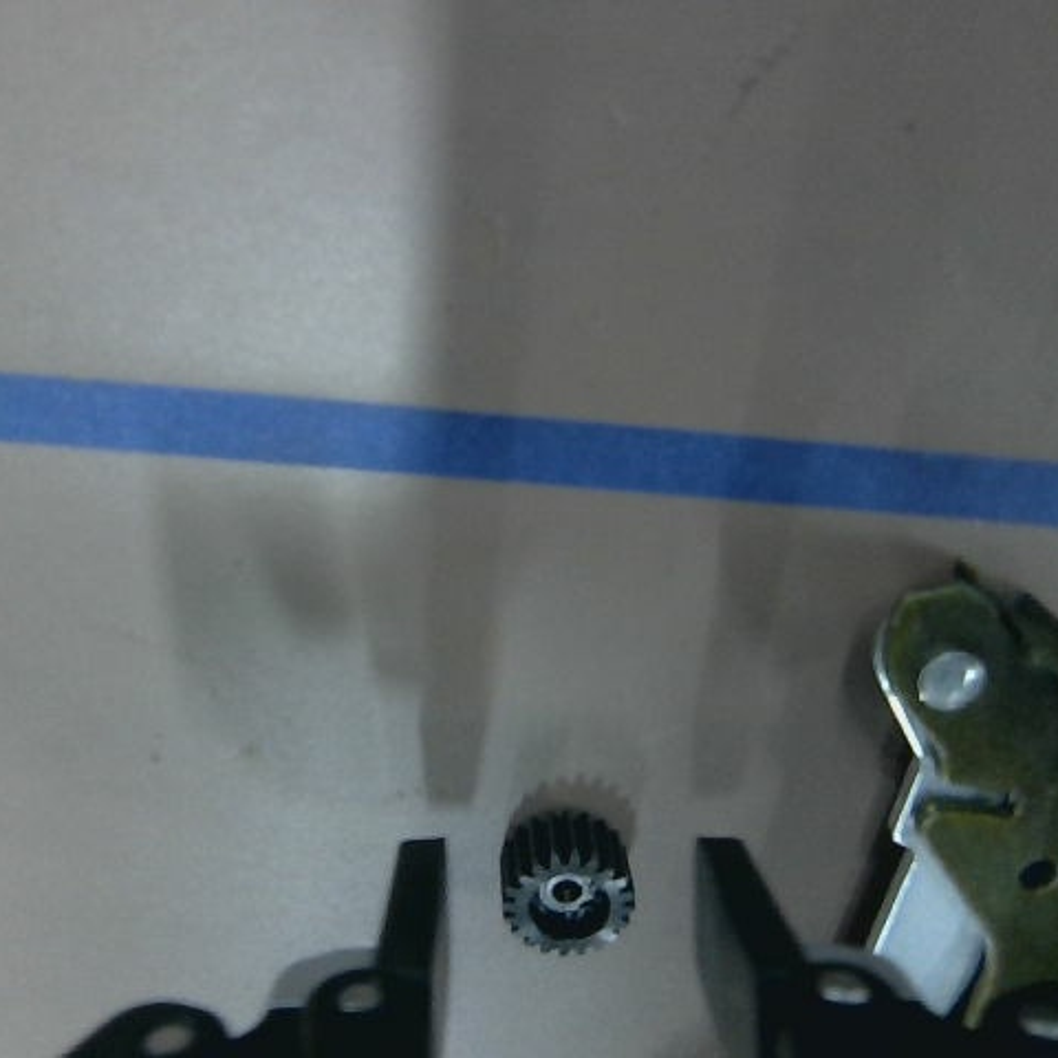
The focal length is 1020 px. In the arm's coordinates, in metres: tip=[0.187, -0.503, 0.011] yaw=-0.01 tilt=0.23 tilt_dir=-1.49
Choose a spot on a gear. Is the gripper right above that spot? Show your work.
Gear: pixel (571, 895)
Spot straight below the gripper: (567, 878)
Gap right in the image ≈ 0.001 m
Gap up in the image ≈ -0.006 m
Image right, in the arm's axes = (cos(yaw), sin(yaw)) = (cos(-0.01), sin(-0.01)) = (1.000, -0.010)
Image up, in the arm's axes = (-sin(yaw), cos(yaw)) = (0.010, 1.000)
Move = gap right · image right + gap up · image up = 0.001 · (1.000, -0.010) + (-0.006) · (0.010, 1.000) = (0.001, -0.006) m
New position = tip + move = (0.187, -0.503) + (0.001, -0.006) = (0.188, -0.509) m
Length of the move = √(0.001² + (-0.006)²) = 0.006 m
Lined up (within 0.02 m)? 0.006 < 0.02, so yes
